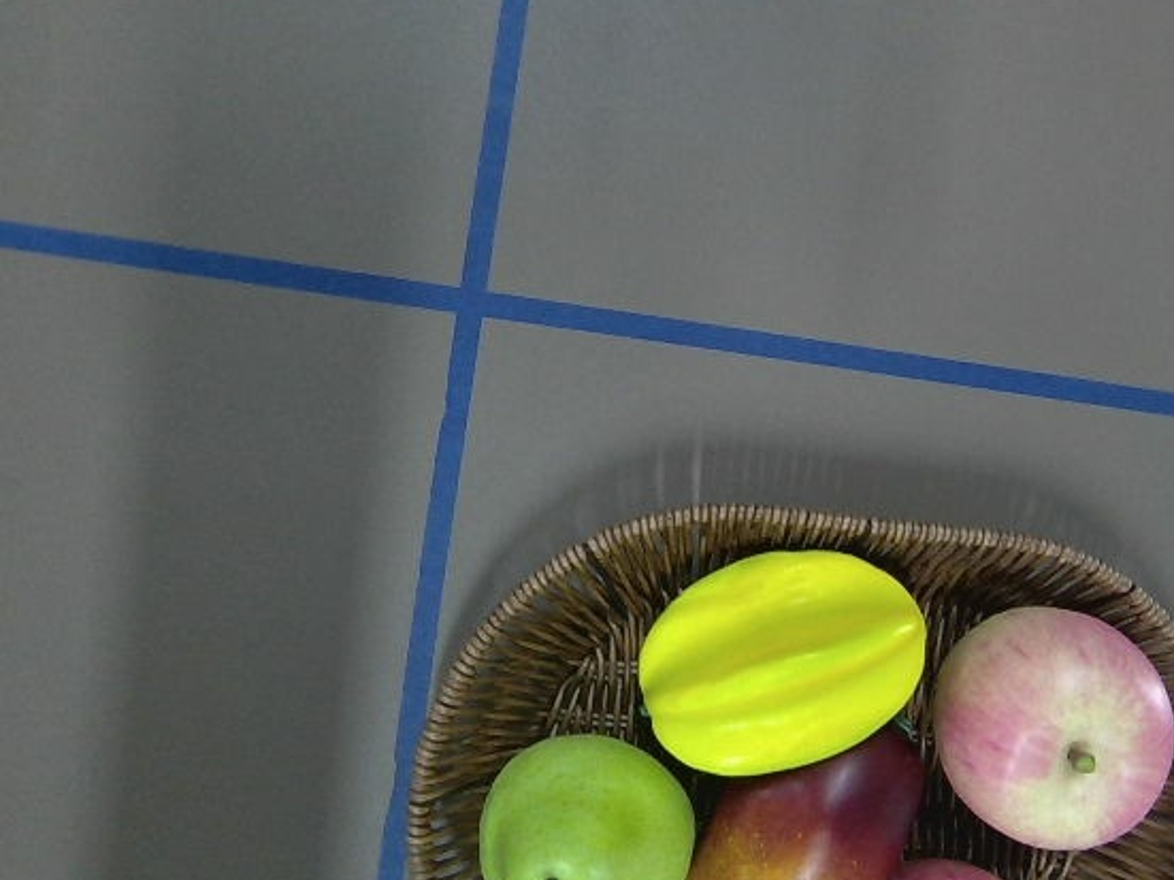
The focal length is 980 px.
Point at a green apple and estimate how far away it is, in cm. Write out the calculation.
Position in the image: (584, 827)
Edge pixels: (480, 830), (693, 830)
Size in pixels = 693 − 480 = 213 px
Physical size ≈ 7.2 cm
Distance from the camera = focal length × physical size ÷ size in pixels = 980 × 7.2 ÷ 213 = 33.1 cm
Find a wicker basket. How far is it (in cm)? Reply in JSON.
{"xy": [546, 667], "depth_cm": 35.7}
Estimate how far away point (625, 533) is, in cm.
34.1
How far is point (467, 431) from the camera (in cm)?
37.4
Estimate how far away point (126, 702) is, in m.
0.367
